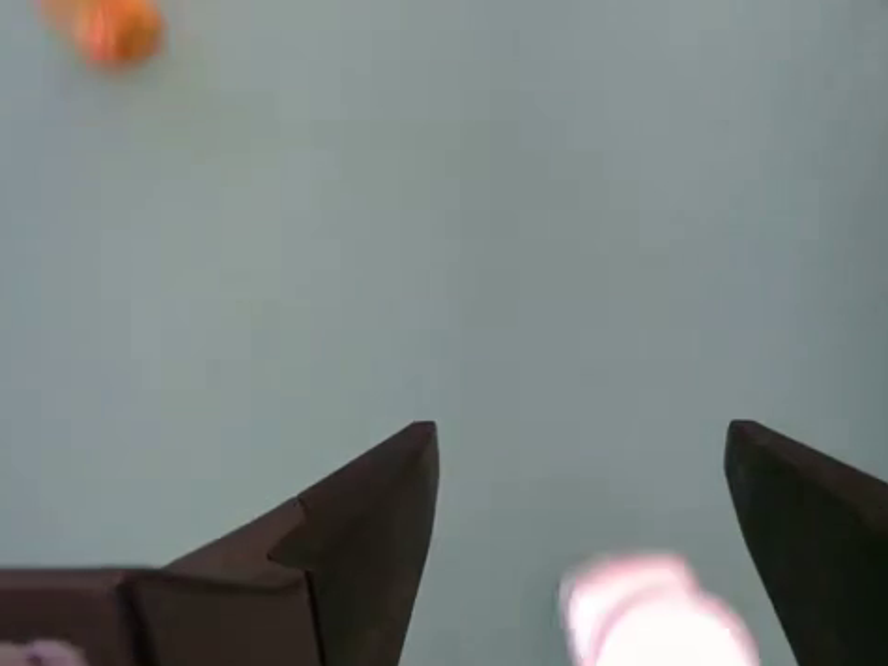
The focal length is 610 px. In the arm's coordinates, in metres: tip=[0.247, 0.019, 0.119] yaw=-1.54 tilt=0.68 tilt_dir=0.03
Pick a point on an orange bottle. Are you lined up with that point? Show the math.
Orange bottle: pixel (111, 27)
Going straight down, the gripper lands at: (549, 494)
Error right in the picture: about -0.196 m
Error up in the picture: about 0.198 m
Picture right, in the arm's axes = (cos(yaw), sin(yaw)) = (cos(-1.54), sin(-1.54)) = (0.031, -1.000)
Picture up, in the arm's axes = (-sin(yaw), cos(yaw)) = (1.000, 0.031)
Move = error right * picture right + error up * picture up = -0.196 * (0.031, -1.000) + 0.198 * (1.000, 0.031) = (0.192, 0.202) m
New position = tip + move = (0.247, 0.019) + (0.192, 0.202) = (0.439, 0.221) m
Distance to move = sqrt(0.192^2 + 0.202^2) = 0.279 m
Lined up (within 0.02 m)? 0.279 >= 0.02, so no
